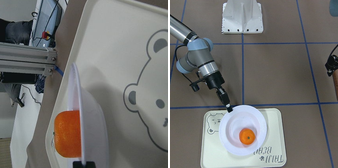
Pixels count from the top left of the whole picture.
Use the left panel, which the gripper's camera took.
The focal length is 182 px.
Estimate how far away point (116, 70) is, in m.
0.258
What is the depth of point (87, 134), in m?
0.177
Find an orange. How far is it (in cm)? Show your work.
Position in the image: (68, 134)
Edges: (66, 111), (68, 157)
Size in the image = sqrt((68 - 66)^2 + (157 - 111)^2) = 46 px
Real size ≈ 5.5 cm
Depth = focal length * real size / size in the image = 182 * 5.5 / 46 = 21.8 cm
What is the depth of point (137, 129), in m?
0.218
